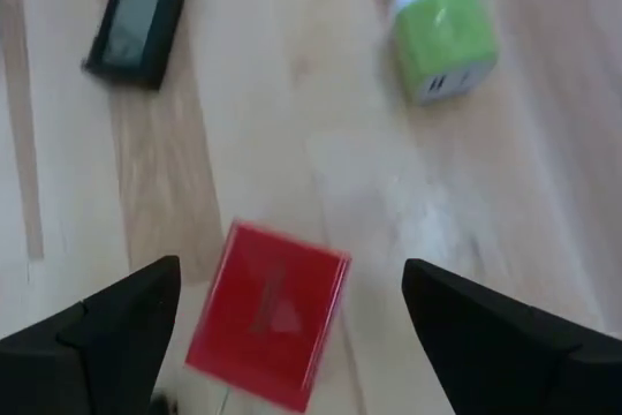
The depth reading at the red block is 0.126 meters.
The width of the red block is 0.042 meters.
